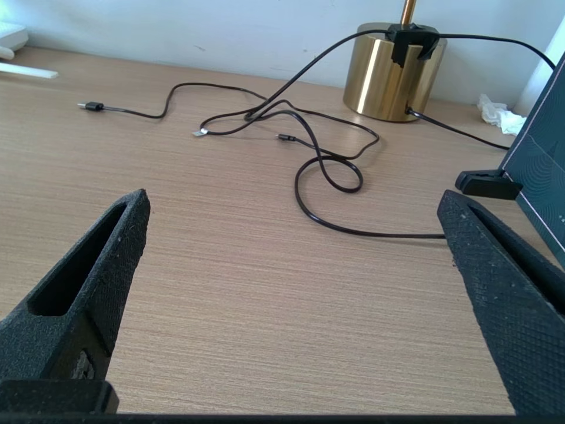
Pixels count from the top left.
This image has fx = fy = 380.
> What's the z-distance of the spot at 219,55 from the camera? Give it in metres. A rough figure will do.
0.60 m.
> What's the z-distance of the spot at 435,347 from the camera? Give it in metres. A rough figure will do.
0.26 m.
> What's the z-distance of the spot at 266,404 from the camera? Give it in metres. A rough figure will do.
0.21 m.
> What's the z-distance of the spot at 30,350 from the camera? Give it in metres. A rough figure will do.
0.06 m.
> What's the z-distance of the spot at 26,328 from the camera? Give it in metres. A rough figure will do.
0.07 m.
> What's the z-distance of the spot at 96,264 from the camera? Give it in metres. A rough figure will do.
0.08 m.
